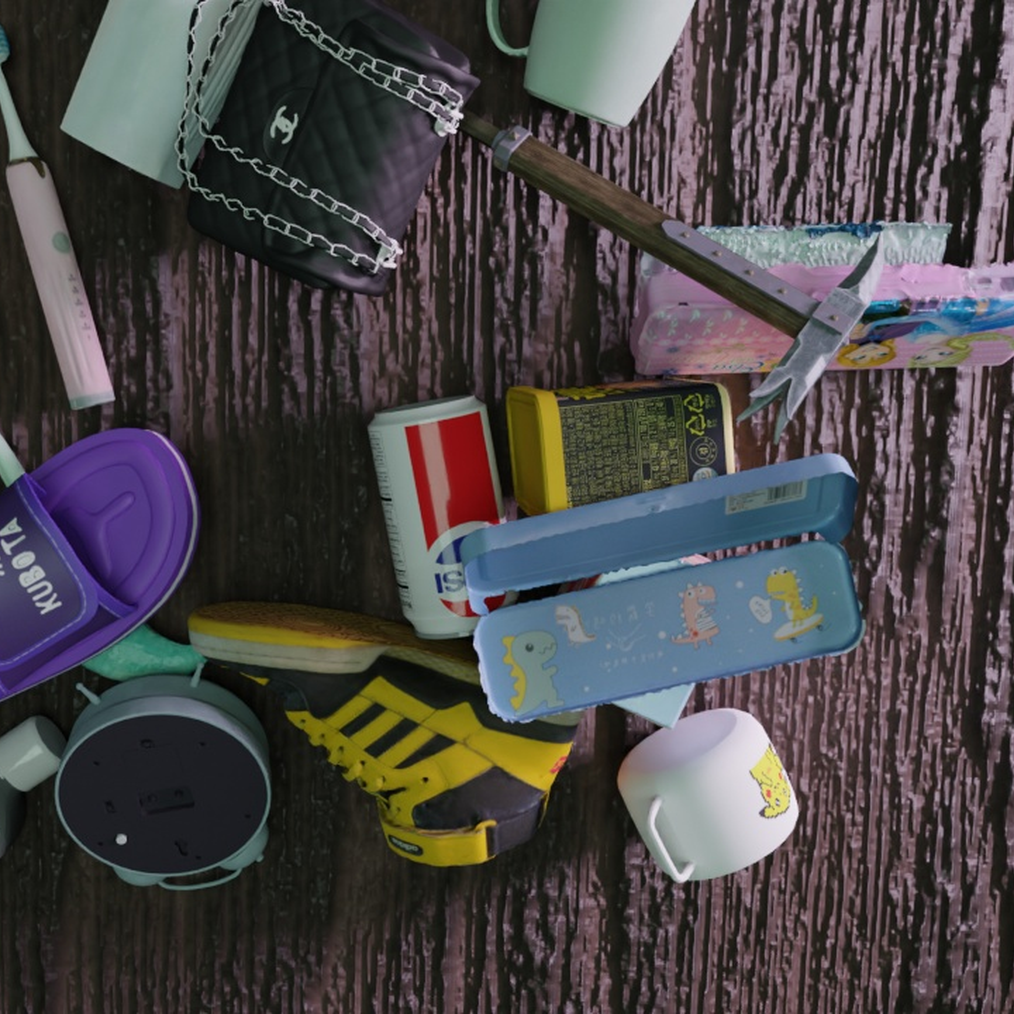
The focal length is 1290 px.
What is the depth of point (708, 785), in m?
0.729
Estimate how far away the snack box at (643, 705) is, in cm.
75.5
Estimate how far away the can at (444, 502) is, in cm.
75.5
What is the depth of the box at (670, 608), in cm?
68.5
